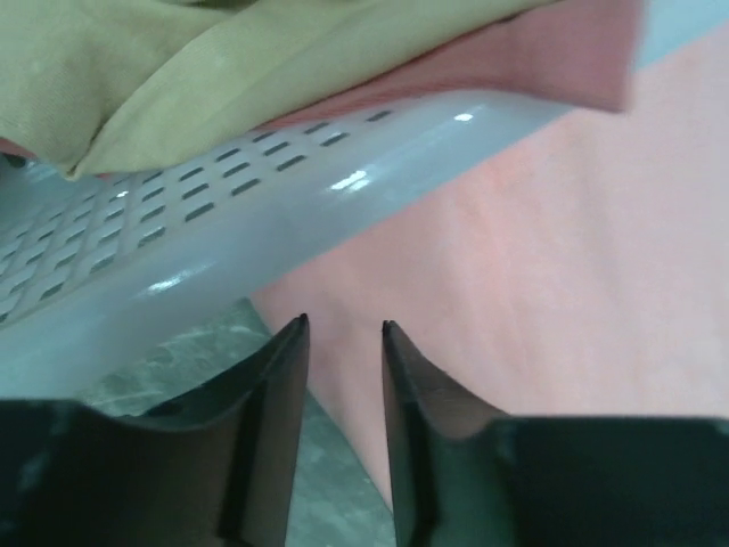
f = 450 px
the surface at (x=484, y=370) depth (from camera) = 23.6cm
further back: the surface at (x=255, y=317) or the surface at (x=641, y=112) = The surface at (x=641, y=112)
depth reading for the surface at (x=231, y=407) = 7.5cm
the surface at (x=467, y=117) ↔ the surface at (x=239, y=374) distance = 6.9cm
